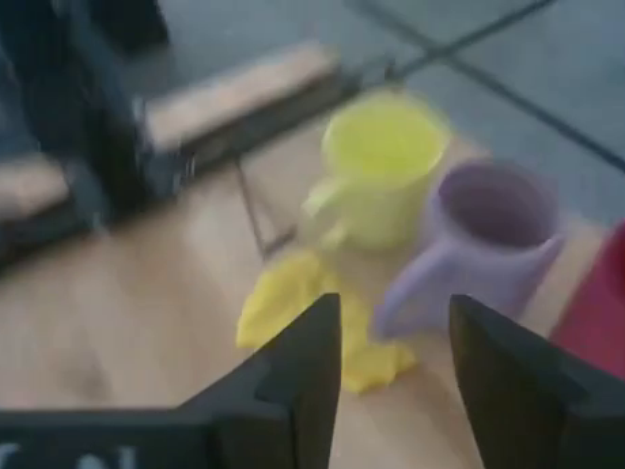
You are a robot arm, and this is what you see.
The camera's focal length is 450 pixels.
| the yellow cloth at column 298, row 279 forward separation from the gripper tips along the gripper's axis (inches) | 14 |
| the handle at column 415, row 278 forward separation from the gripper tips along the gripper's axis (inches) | 5 |
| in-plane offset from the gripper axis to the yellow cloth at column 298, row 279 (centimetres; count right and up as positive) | [-8, -15] |
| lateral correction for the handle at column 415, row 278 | right |
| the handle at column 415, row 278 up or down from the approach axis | down |
